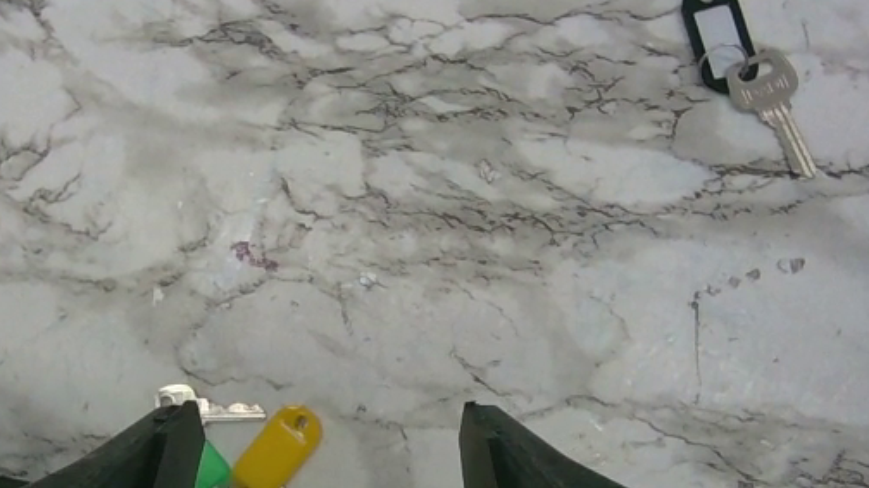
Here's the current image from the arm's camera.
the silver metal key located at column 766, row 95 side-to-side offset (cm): 17.1 to the right
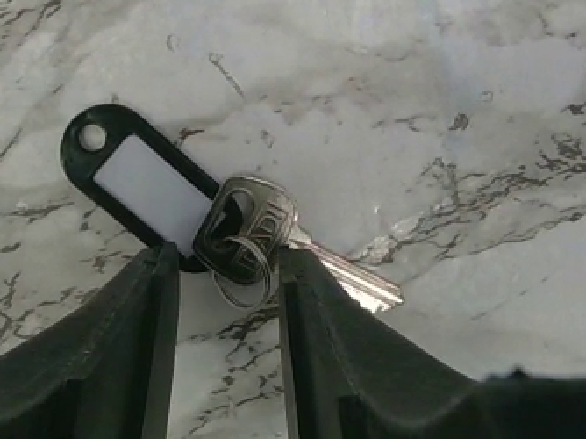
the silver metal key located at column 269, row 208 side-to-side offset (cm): 1.0 to the right
